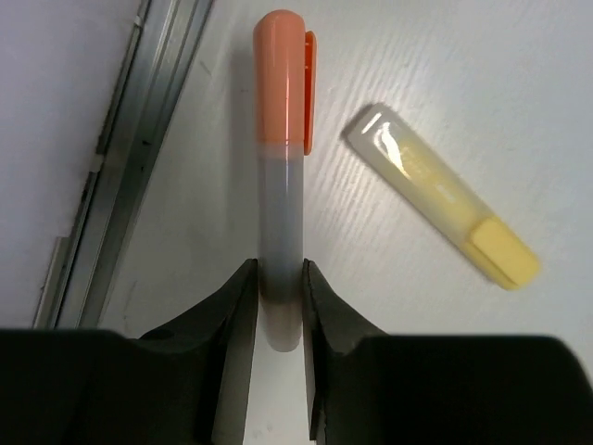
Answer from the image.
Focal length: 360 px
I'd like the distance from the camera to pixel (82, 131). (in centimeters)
About 15.0cm from the camera.
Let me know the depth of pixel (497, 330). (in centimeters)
Looks like 19.6cm.
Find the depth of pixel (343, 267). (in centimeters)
It's roughly 18.0cm from the lens.
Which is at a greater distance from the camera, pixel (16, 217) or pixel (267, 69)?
Pixel (16, 217), by depth.
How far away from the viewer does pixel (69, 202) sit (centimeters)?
I'd estimate 15.7cm.
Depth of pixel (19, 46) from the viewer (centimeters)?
Maybe 14.1cm.
